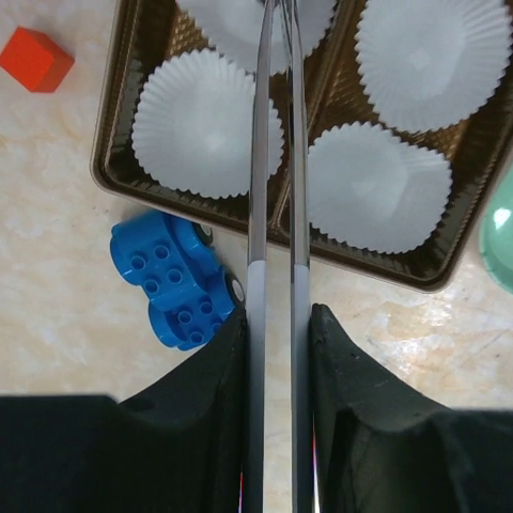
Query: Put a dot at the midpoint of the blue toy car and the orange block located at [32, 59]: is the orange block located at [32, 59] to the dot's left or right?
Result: left
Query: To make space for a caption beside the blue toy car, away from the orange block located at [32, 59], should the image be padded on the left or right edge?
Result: right
